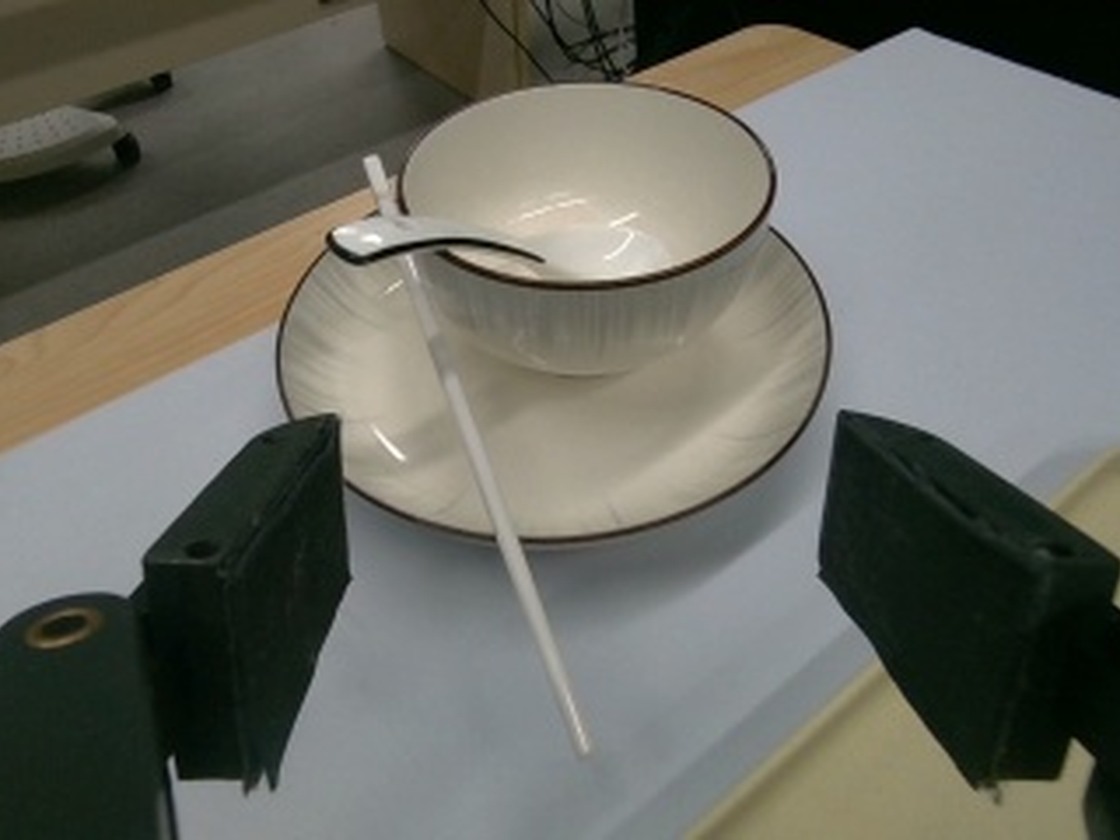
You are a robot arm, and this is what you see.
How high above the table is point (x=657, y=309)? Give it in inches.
~2.4 in

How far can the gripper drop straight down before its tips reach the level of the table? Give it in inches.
~4.2 in

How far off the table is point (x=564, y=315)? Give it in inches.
~2.4 in

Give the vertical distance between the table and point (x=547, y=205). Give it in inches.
~1.6 in

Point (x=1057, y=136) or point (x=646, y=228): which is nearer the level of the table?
Point (x=1057, y=136)

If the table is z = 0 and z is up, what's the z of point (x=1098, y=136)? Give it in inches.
~0.0 in

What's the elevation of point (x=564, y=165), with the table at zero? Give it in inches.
~2.0 in

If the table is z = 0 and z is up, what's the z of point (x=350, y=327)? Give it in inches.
~0.6 in

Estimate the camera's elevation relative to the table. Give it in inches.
~7.8 in

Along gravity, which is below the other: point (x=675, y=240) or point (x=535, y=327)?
Point (x=675, y=240)

